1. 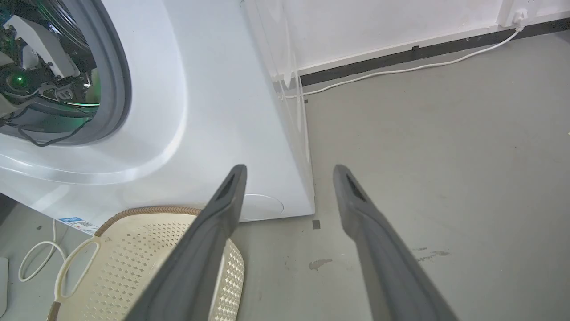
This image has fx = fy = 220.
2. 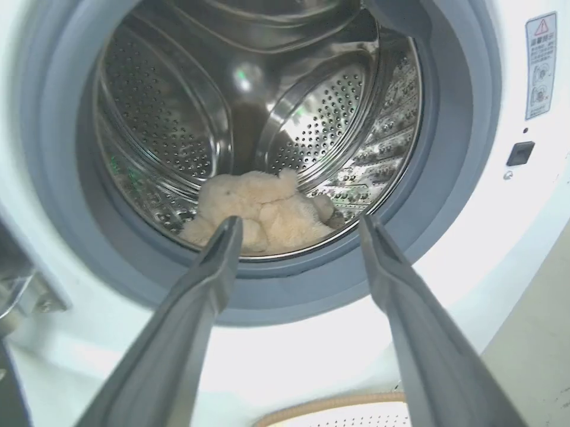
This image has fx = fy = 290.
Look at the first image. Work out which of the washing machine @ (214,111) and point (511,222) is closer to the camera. the washing machine @ (214,111)
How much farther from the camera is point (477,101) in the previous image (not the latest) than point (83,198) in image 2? 0.370 m
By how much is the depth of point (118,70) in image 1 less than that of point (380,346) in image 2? 0.121 m
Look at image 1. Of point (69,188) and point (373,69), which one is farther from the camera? point (373,69)
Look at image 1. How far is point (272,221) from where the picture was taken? about 0.513 m
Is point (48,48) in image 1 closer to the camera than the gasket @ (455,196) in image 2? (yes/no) no
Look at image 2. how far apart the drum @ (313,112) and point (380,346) about 0.429 m
